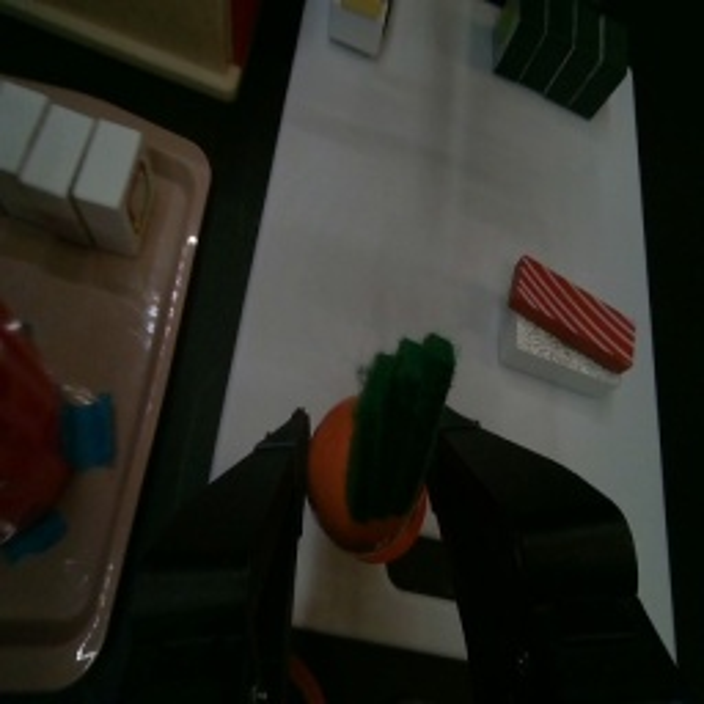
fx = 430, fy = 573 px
Q: Depth estimate for the pink tray at pixel (171, 303), please.
A: 234mm.
Q: Can you see whether the spot at pixel (248, 331) or the spot at pixel (433, 94) is farther from the camera?
A: The spot at pixel (433, 94).
Q: Between the pink tray at pixel (171, 303) and the white mat at pixel (416, 248), what's the distance?
A: 147mm.
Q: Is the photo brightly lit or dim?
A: The photo is dim, with dark areas around the edges.
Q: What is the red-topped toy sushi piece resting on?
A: A flat white board or mat
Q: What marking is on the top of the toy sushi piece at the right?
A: It has thin white diagonal stripes on red.
